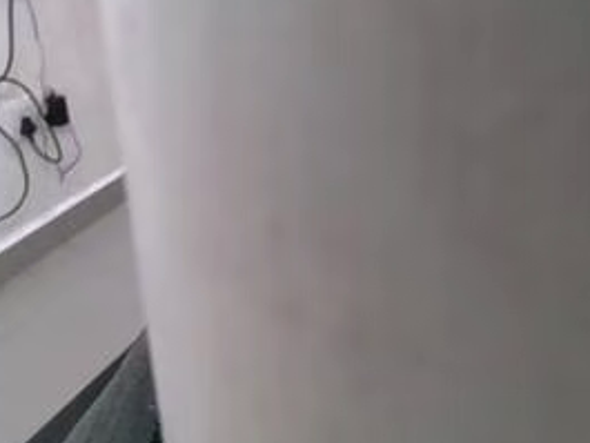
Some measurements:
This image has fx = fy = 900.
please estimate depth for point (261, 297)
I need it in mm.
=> About 54 mm from the camera.
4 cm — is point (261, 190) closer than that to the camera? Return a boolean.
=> False
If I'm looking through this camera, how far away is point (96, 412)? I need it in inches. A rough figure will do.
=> It's 3 in away.
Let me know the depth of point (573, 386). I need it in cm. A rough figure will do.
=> Roughly 5 cm from the viewpoint.
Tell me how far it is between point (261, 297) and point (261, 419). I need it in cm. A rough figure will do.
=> Best guess: 1 cm.
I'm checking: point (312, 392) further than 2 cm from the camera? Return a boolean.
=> True
